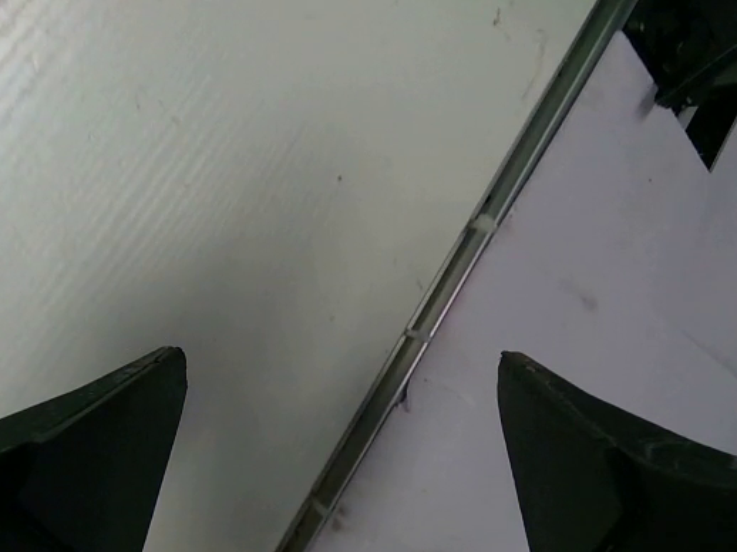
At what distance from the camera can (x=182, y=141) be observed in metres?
0.207

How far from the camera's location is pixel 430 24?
0.818 feet

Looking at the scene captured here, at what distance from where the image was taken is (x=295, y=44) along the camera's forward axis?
0.222 meters

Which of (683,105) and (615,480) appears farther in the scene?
(683,105)

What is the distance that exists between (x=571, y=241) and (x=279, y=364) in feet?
0.565

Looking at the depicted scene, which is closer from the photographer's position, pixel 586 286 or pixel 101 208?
pixel 101 208

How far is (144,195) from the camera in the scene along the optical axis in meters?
0.203

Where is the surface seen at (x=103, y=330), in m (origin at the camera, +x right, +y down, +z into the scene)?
(-0.098, 0.020, 0.202)

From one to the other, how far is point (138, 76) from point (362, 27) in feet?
0.304

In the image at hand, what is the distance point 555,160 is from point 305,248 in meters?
0.143

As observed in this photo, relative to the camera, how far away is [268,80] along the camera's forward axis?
219 mm

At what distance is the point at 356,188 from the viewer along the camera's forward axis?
24.3 cm

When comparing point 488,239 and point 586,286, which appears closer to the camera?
point 488,239

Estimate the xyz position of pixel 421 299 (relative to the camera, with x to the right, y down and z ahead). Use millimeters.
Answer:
(25, 11, 268)

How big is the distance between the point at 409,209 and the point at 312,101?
6.4 cm

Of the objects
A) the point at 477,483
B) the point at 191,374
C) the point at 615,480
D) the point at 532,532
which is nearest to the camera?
the point at 615,480

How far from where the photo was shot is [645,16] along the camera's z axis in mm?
304

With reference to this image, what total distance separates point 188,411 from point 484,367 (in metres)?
0.149

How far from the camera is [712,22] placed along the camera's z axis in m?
0.329

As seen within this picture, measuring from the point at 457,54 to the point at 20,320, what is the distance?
21.0cm

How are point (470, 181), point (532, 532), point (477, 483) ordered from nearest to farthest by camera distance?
point (532, 532)
point (470, 181)
point (477, 483)

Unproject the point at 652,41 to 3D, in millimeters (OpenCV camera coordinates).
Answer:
(155, -128, 310)

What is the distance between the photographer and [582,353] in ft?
1.057
